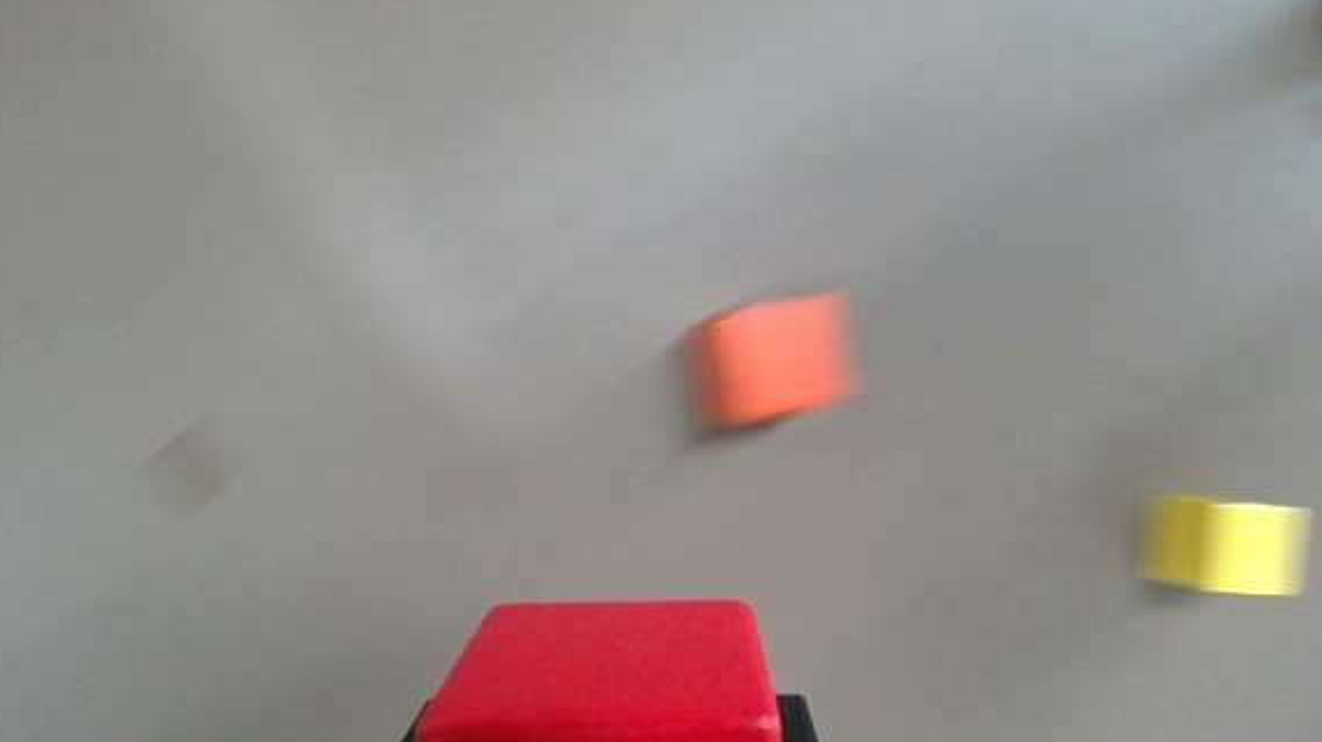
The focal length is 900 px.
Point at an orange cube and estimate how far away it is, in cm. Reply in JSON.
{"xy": [775, 358], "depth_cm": 41.0}
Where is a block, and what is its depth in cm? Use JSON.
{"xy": [602, 738], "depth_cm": 11.8}
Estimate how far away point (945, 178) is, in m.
0.482
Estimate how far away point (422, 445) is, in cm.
40.6
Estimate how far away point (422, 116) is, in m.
0.403
